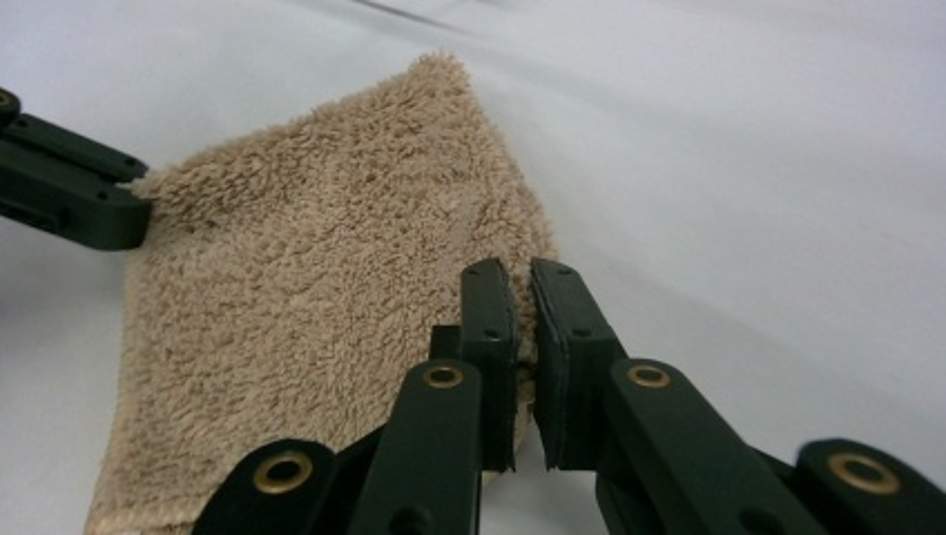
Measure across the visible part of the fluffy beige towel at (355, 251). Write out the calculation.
True span ≈ 12.1 cm
Opposite edges: (121, 378), (514, 166)
Span in pixels = sqrt((514 - 121)^2 + (378 - 166)^2) = 447 px
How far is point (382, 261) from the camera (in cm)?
13.6
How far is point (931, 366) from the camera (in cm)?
11.0
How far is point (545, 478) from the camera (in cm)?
11.7
